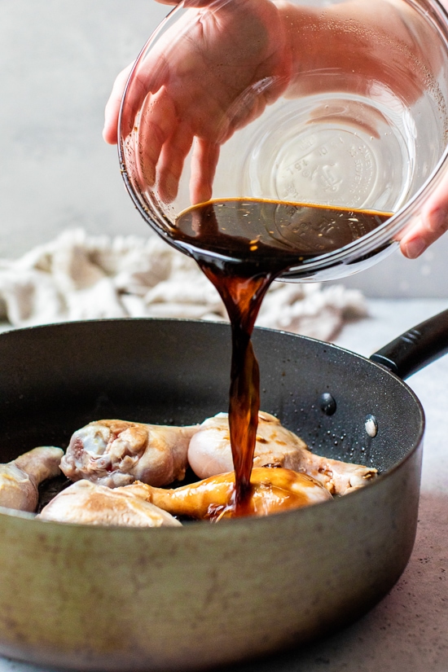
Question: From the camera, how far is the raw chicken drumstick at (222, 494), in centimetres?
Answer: Around 61.7 cm.

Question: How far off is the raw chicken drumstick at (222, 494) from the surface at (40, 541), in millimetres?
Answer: Close to 173 mm.

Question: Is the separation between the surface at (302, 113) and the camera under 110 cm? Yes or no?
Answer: yes

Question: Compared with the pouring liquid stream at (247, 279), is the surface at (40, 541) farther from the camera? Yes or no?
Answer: no

